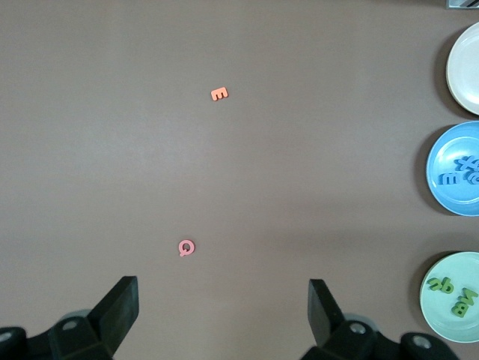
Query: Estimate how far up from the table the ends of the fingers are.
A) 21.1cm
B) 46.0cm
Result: B)
